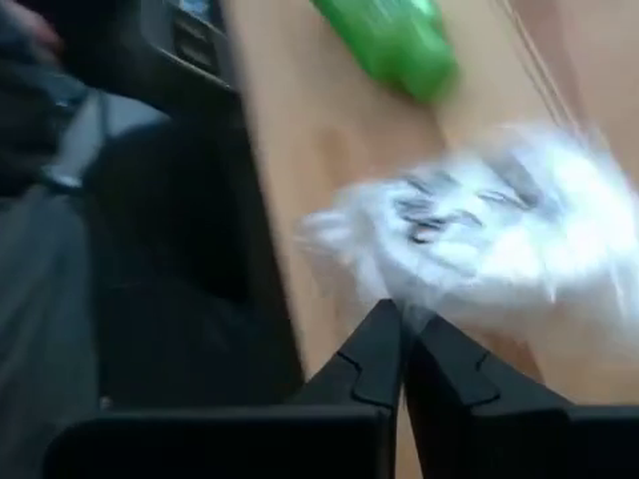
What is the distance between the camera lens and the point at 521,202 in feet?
0.415

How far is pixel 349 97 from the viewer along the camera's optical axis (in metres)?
0.207

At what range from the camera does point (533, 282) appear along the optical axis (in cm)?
11.6

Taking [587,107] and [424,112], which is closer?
[587,107]

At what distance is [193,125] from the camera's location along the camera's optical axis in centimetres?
24.8

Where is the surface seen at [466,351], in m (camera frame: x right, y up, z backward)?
(0.025, -0.019, -0.072)

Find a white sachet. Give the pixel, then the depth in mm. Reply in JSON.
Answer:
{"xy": [526, 234], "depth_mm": 122}

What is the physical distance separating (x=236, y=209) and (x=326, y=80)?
3.33 inches

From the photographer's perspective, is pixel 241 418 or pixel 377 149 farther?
pixel 377 149

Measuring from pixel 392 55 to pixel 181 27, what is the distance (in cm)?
12.9

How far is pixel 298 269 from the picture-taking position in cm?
20.6

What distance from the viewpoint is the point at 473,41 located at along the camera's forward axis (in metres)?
0.171

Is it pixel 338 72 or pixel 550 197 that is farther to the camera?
pixel 338 72

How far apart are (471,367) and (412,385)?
2.2cm

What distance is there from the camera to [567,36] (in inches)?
5.82

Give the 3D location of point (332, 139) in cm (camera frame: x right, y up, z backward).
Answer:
(0.7, 4.8, -20.9)

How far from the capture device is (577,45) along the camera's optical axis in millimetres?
145

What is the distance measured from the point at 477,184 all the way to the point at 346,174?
77 millimetres
